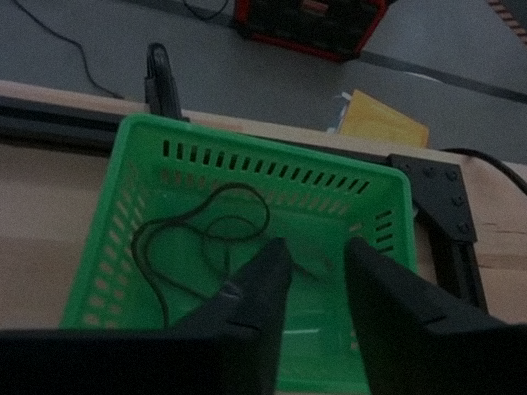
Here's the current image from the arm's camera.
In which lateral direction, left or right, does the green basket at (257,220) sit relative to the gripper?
left
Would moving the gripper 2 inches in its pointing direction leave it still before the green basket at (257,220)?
Yes.
